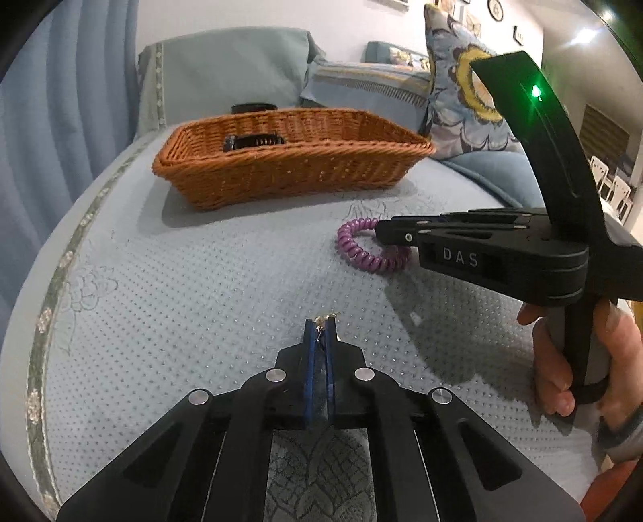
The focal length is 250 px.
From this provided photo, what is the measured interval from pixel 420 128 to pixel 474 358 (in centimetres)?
52.6

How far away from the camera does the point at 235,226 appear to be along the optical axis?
0.661 ft

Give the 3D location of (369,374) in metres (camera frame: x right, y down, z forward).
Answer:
(0.017, 0.037, 0.078)

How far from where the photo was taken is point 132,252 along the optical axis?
0.565ft

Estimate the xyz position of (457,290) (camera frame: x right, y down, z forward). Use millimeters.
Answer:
(101, 18, 163)

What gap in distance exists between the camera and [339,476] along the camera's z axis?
81mm

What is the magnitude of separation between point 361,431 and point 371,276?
0.336 ft

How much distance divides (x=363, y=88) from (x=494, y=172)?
48.1cm

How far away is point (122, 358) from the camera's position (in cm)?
10.6

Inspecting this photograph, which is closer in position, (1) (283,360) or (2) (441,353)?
(1) (283,360)

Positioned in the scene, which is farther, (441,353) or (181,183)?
(181,183)

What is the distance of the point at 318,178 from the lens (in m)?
0.228

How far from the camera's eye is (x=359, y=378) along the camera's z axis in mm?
76

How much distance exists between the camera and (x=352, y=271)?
0.560 ft

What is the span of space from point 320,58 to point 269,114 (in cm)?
96.4

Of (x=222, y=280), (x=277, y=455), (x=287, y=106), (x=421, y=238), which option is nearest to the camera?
(x=277, y=455)

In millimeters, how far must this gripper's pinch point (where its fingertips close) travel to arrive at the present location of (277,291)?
41

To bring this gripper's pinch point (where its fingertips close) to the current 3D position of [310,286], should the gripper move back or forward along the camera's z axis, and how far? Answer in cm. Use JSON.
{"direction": "forward", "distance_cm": 2.9}

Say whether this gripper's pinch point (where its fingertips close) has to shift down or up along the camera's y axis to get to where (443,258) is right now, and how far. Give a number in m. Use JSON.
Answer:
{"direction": "up", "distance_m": 0.038}

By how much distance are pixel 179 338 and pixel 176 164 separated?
0.427ft

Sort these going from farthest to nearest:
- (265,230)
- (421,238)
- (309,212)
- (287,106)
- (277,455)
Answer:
1. (287,106)
2. (309,212)
3. (265,230)
4. (421,238)
5. (277,455)

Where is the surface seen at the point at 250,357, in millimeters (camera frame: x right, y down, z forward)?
(-37, 49, 121)

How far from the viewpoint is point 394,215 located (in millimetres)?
230

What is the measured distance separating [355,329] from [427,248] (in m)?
0.061

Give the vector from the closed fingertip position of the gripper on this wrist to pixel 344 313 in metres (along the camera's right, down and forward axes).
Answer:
(0.014, -0.006, 0.015)

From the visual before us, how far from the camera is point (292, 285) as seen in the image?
6.26 inches

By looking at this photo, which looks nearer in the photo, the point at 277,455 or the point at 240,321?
the point at 277,455
